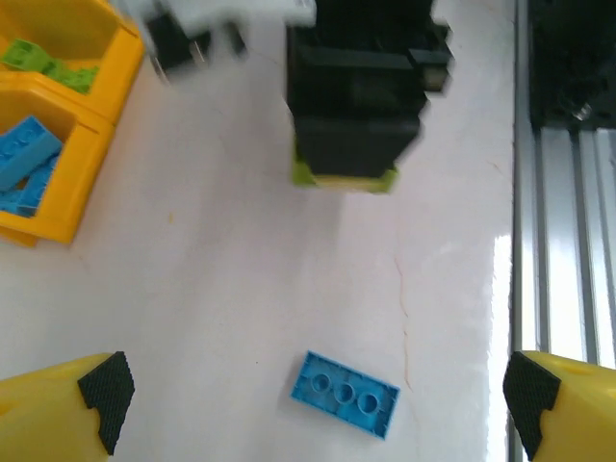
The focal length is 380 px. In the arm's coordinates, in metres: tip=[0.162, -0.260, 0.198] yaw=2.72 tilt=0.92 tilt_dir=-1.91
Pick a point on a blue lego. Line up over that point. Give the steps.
Blue lego: pixel (343, 395)
Going straight down, the gripper lands at: (346, 399)
Gap right in the picture ≈ -0.002 m
Gap up in the picture ≈ 0.002 m
Picture right, in the arm's axes = (cos(yaw), sin(yaw)) = (cos(2.72), sin(2.72)) = (-0.912, 0.409)
Picture up, in the arm's axes = (-sin(yaw), cos(yaw)) = (-0.409, -0.912)
Move = gap right × picture right + gap up × picture up = -0.002 × (-0.912, 0.409) + 0.002 × (-0.409, -0.912) = (0.001, -0.003) m
Target = tip + move = (0.162, -0.260) + (0.001, -0.003) = (0.163, -0.263) m
Distance to move = √(0.001² + (-0.003)²) = 0.003 m
Lined up before moving (within 0.02 m)? 0.003 < 0.02, so yes
